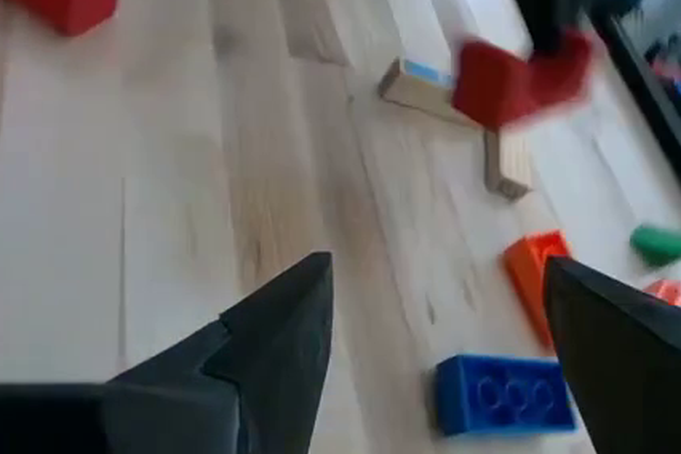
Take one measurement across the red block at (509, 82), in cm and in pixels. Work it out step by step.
True span: about 5.7 cm
Edge pixels: (456, 88), (585, 75)
Span in pixels = sqrt((585 - 456)^2 + (88 - 75)^2) = 130 px
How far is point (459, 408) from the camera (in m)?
0.217
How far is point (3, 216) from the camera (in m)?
0.186
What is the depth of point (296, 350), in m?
0.079
